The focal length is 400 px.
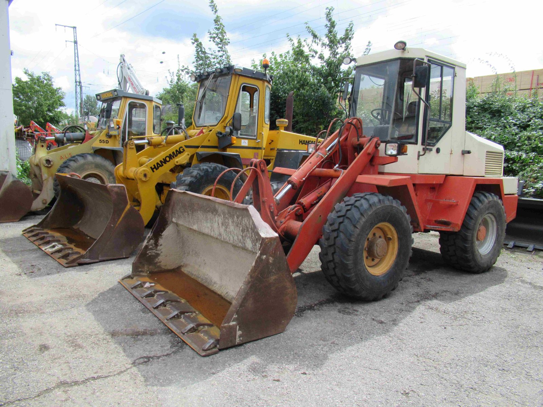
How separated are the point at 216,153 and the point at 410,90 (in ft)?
11.2

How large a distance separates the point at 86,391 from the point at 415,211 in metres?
3.62

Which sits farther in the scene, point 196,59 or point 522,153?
point 196,59

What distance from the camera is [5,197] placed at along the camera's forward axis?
7734 millimetres

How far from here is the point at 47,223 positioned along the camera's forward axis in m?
6.28

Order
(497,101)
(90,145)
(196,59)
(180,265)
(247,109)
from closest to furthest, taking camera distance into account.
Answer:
(180,265) < (247,109) < (90,145) < (497,101) < (196,59)

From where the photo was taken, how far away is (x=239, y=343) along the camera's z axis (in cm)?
303

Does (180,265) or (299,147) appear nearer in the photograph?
(180,265)

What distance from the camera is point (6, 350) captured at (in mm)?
2938

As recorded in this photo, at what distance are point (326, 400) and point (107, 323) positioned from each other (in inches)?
78.8

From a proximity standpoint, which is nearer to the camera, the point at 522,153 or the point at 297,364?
the point at 297,364

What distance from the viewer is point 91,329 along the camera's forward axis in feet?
10.9

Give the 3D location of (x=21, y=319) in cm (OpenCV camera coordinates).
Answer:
(-217, 101, 348)

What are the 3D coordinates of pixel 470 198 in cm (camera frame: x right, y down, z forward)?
(248, -7, 499)

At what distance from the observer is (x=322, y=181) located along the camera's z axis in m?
4.88

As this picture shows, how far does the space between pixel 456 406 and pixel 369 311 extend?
141cm

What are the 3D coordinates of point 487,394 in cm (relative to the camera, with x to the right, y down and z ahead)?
(141, 125, 262)

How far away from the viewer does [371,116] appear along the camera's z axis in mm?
4879

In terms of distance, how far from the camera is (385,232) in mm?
4211

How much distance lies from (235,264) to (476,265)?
3.32 meters

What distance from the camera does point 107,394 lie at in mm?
2457

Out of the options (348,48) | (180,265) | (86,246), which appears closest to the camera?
(180,265)

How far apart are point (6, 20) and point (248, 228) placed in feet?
32.5
